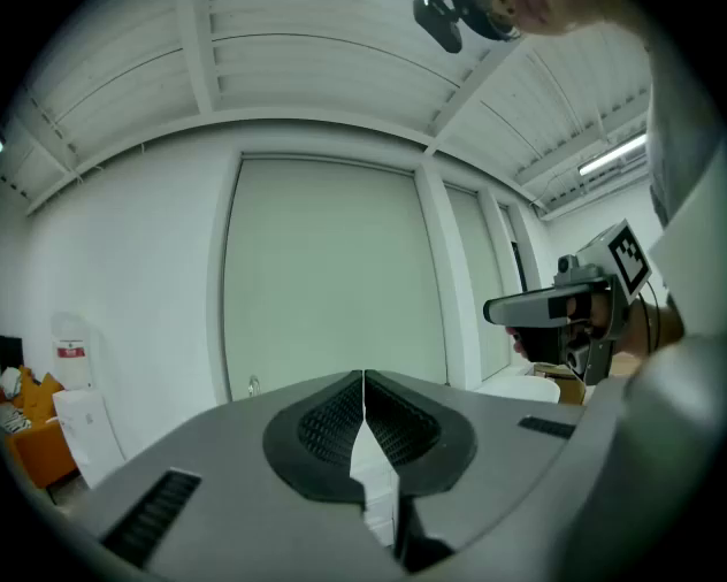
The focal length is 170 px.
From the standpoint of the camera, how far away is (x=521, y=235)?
2.08 m

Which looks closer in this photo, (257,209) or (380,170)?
(257,209)

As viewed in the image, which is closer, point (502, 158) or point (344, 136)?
point (344, 136)

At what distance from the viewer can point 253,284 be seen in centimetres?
92.6

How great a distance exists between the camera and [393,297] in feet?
4.03

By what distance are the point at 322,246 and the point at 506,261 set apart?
203.2cm

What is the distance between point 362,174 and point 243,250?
1151mm

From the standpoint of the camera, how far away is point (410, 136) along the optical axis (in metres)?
1.23

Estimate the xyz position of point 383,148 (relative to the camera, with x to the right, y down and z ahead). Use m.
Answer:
(0.174, -1.235, 1.248)

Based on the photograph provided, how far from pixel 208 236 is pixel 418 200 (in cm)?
167.8

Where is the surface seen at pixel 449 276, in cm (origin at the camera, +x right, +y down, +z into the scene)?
(67.9, -11.3, 128.9)

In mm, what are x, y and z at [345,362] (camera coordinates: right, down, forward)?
(-111, 447, 1029)

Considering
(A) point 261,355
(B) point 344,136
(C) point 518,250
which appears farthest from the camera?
(C) point 518,250

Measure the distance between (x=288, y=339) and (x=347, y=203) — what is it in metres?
1.06

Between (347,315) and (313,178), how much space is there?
107.9 centimetres

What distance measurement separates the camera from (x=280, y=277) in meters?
0.99

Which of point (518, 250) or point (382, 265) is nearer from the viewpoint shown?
point (382, 265)

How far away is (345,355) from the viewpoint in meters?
1.04

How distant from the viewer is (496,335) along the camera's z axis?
1531mm

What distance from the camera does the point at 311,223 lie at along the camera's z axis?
3.661ft

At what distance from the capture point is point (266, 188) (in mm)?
1050

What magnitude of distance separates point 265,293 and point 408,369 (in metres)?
1.09

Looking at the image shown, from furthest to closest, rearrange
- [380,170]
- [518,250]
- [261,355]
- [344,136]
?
[518,250] > [380,170] > [344,136] > [261,355]
